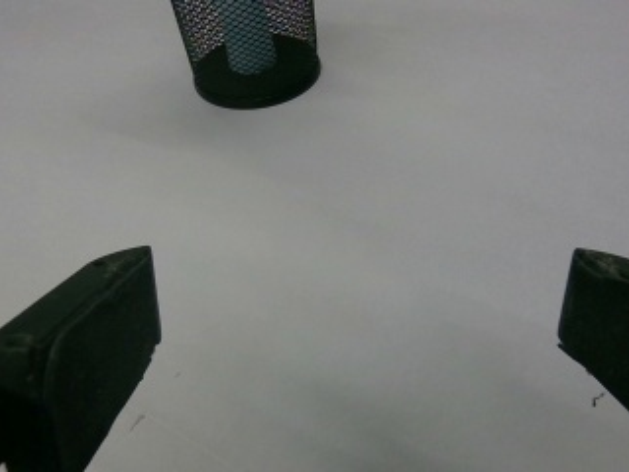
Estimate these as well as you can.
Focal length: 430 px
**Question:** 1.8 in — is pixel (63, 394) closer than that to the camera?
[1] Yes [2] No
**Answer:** 2

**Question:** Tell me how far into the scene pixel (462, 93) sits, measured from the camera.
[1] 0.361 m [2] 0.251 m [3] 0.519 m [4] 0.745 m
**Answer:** 2

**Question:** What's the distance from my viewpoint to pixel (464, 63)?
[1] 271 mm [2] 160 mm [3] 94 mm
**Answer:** 1

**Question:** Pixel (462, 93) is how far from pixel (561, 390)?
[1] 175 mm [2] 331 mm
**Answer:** 1

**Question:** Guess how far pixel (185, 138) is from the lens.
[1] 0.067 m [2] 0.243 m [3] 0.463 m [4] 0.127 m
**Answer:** 2

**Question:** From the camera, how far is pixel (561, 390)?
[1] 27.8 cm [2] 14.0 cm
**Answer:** 2

